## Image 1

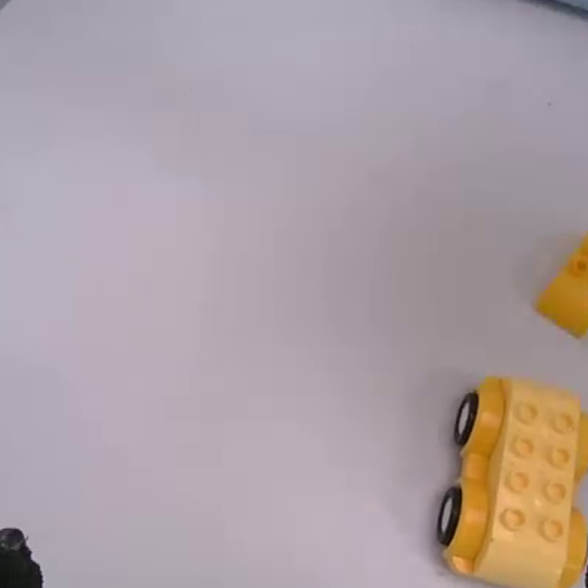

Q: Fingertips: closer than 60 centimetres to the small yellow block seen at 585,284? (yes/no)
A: Yes
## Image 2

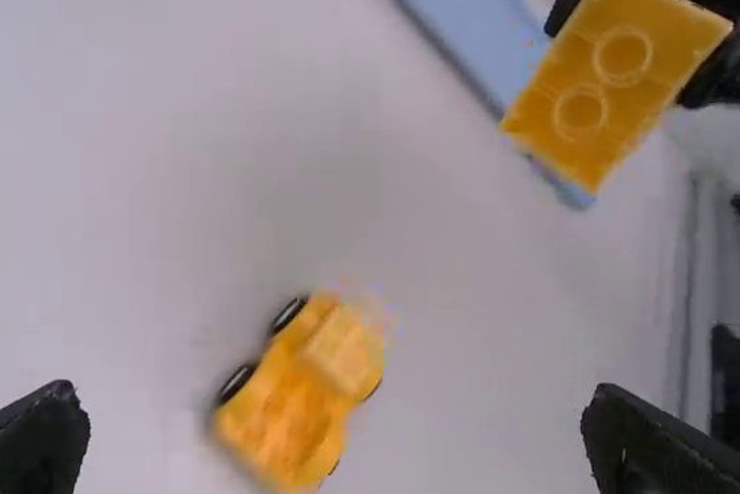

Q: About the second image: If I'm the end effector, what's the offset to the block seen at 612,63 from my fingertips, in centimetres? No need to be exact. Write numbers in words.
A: Right by seven centimetres, up by five centimetres, forward by five centimetres
